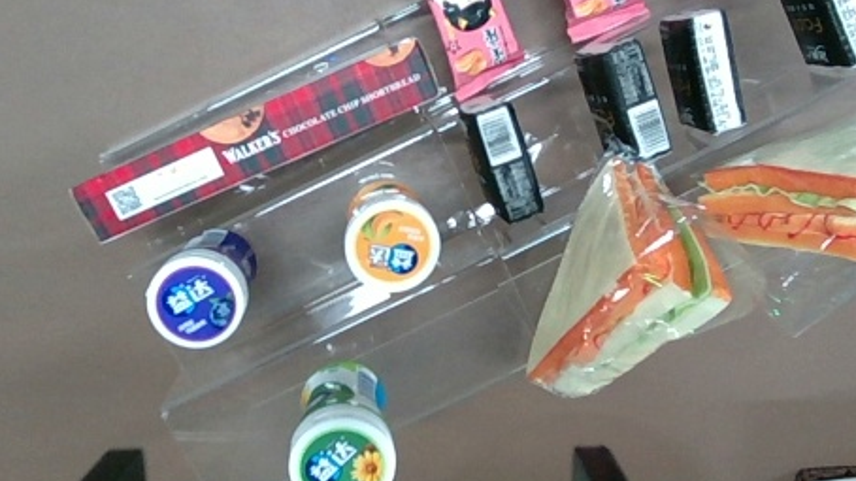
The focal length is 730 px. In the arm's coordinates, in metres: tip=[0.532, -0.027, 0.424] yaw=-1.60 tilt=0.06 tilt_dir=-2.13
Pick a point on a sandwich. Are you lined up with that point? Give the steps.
Sandwich: at (640, 280)
Going straight down, the gripper lands at: (370, 226)
Gap right in the picture ≈ 0.130 m
Gap up in the picture ≈ -0.017 m
Picture right, in the arm's axes = (cos(yaw), sin(yaw)) = (cos(-1.60), sin(-1.60)) = (-0.029, -1.000)
Picture up, in the arm's axes = (-sin(yaw), cos(yaw)) = (1.000, -0.029)
Move = gap right × picture right + gap up × picture up = 0.130 × (-0.029, -1.000) + (-0.017) × (1.000, -0.029) = (-0.021, -0.130) m
Target = tip + move = (0.532, -0.027) + (-0.021, -0.130) = (0.511, -0.157) m
Distance to move = √((-0.021)² + (-0.130)²) = 0.132 m
Lined up (within 0.02 m)? 0.132 ≥ 0.02, so no
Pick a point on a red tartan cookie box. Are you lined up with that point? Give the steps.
Red tartan cookie box: at (355, 99)
Going straight down, the gripper lands at: (370, 226)
Gap right in the picture ≈ -0.007 m
Gap up in the picture ≈ 0.071 m
Picture right, in the arm's axes = (cos(yaw), sin(yaw)) = (cos(-1.60), sin(-1.60)) = (-0.029, -1.000)
Picture up, in the arm's axes = (-sin(yaw), cos(yaw)) = (1.000, -0.029)
Move = gap right × picture right + gap up × picture up = -0.007 × (-0.029, -1.000) + 0.071 × (1.000, -0.029) = (0.071, 0.005) m
Target = tip + move = (0.532, -0.027) + (0.071, 0.005) = (0.603, -0.022) m
Distance to move = √(0.071² + 0.005²) = 0.071 m
Lined up (within 0.02 m)? 0.071 ≥ 0.02, so no
